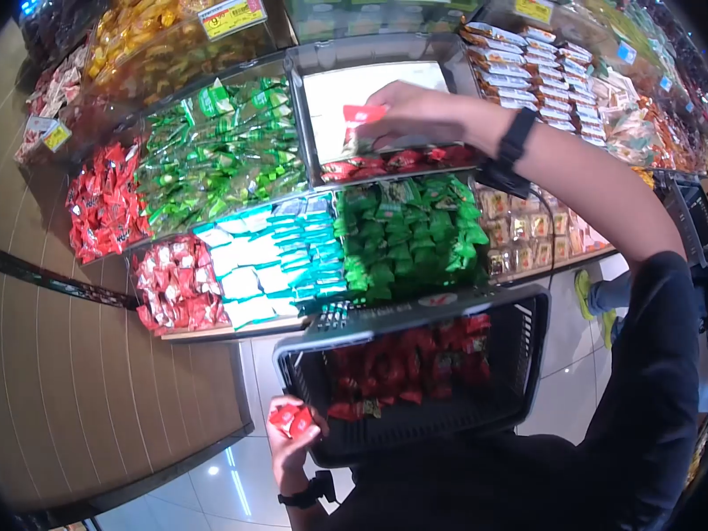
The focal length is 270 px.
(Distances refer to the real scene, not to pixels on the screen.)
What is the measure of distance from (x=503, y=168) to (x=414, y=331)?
440 millimetres

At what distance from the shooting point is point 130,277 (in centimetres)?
56.2

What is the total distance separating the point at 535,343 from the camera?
0.42 m

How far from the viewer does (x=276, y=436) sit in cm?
36.5

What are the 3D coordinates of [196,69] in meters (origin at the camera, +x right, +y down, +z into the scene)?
(-0.259, -0.331, 0.310)

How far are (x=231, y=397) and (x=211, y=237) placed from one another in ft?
2.70

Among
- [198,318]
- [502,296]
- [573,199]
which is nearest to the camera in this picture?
[573,199]

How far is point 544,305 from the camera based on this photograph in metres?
0.39

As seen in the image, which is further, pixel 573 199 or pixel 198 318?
pixel 198 318

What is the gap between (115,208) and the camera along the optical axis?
0.39m

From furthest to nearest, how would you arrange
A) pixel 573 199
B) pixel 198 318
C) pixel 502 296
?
pixel 198 318
pixel 502 296
pixel 573 199

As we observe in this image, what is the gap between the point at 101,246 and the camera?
37.1cm

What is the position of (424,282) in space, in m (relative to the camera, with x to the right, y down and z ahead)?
(0.142, 0.033, 0.535)

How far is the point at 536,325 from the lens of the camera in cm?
41.5

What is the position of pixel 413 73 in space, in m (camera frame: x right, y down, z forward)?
(0.120, -0.372, 0.424)

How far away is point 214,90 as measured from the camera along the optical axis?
1.092 ft

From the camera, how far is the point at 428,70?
0.42 m

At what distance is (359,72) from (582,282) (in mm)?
1555

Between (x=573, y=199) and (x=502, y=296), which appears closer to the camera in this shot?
(x=573, y=199)

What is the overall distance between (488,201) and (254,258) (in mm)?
518

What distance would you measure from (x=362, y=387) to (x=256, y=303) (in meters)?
0.31

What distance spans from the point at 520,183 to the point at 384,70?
35.6cm
